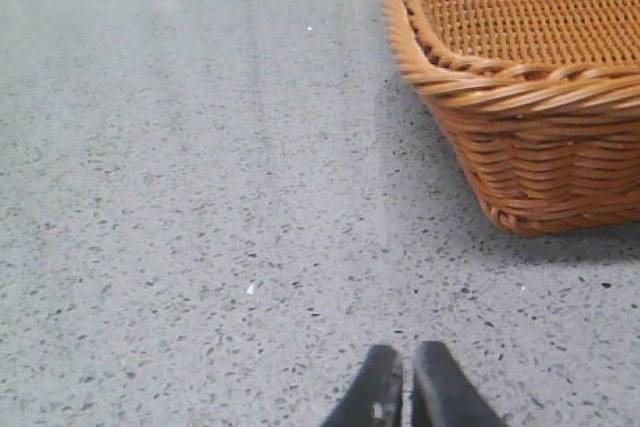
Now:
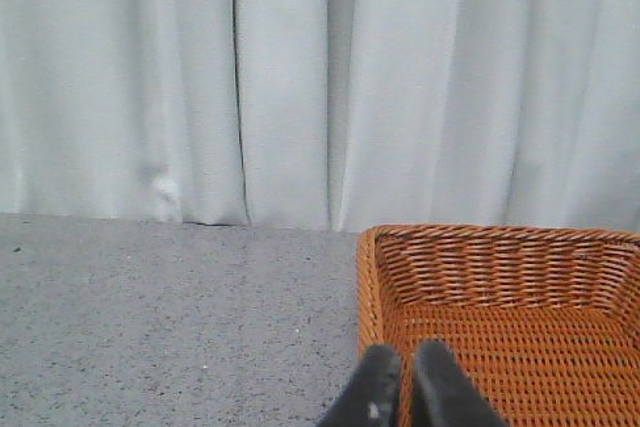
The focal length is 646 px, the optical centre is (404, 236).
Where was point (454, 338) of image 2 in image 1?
[486, 13]
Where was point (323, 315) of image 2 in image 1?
[339, 17]
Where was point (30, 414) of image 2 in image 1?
[30, 100]
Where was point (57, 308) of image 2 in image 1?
[49, 30]
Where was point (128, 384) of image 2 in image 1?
[131, 75]
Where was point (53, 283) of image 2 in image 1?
[42, 13]
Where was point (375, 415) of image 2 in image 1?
on the gripper
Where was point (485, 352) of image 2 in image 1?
[523, 20]
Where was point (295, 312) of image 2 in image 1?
[306, 17]
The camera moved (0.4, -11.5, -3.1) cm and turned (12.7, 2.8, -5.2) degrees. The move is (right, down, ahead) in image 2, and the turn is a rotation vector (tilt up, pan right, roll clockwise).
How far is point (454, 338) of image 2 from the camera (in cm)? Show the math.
Same point in image 1: (486, 13)
Lens distortion: small
Corrected for the turn = (486, 13) rotated by (-12.7, -2.8, 5.2) degrees = (463, 171)
Parallax in y = 171 - 338 = -167 px
Pixels from centre = 171 - 236 = -65 px
Depth = (focal length * move down - pixels from centre * move ahead) / parallax = (646 * (-11.5) - (-65) * (-3.1)) / (-167) = (-7429 - 201.5) / (-167) = -7630.5 / (-167) = 45.7 cm
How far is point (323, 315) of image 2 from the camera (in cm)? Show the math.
Same point in image 1: (339, 17)
Lens distortion: small
Corrected for the turn = (339, 17) rotated by (-12.7, -2.8, 5.2) degrees = (324, 161)
Parallax in y = 161 - 315 = -154 px
Pixels from centre = 161 - 236 = -75 px
Depth = (focal length * move down - pixels from centre * move ahead) / parallax = (646 * (-11.5) - (-75) * (-3.1)) / (-154) = (-7429 - 232.5) / (-154) = -7661.5 / (-154) = 49.8 cm
